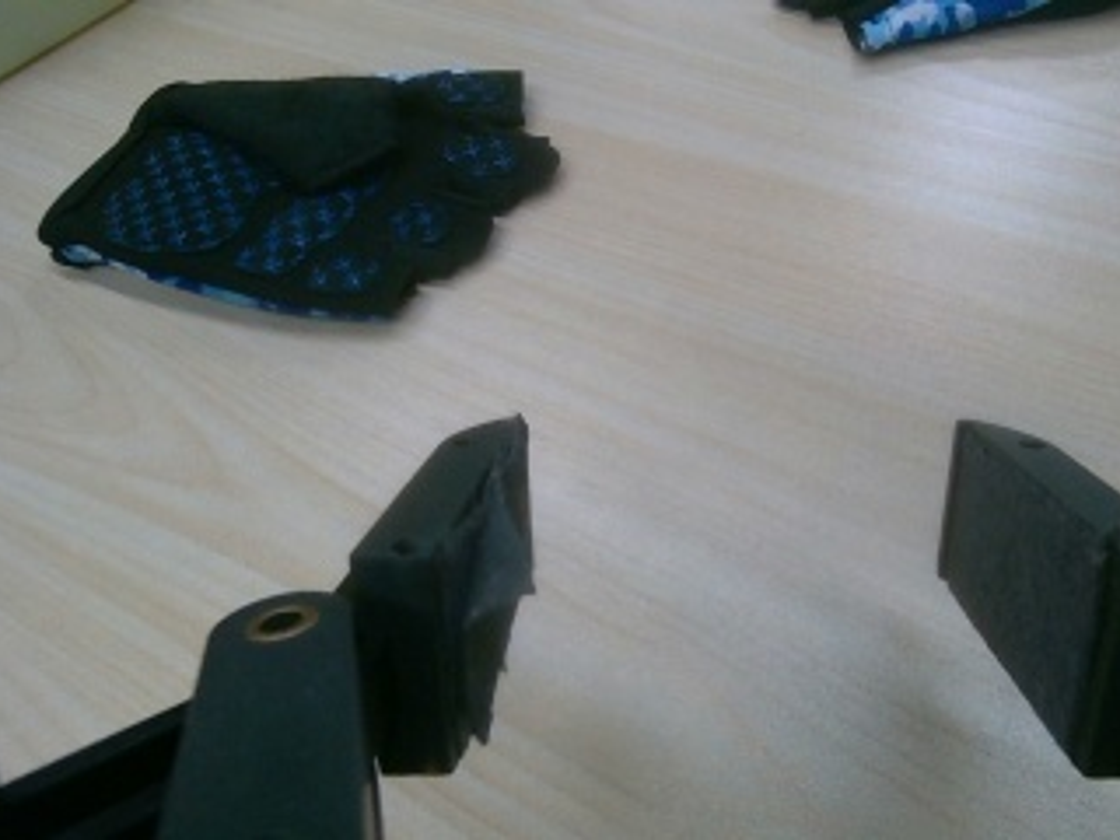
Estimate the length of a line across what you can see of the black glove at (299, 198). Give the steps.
Actual size ~ 13.1 cm
Opposite edges: (45, 210), (538, 188)
Apparent size = sqrt((538 - 45)**2 + (210 - 188)**2) = 493 px
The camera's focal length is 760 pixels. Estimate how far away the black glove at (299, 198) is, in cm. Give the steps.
Distance from the camera = focal length * actual size / apparent size = 760 * 13.1 / 493 = 20.2 cm
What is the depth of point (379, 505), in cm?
15.1
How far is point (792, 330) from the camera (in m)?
0.161
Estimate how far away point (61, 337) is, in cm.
19.2
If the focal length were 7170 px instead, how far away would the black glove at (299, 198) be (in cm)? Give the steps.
Distance from the camera = focal length * actual size / apparent size = 7170 * 13.1 / 493 = 190.5 cm
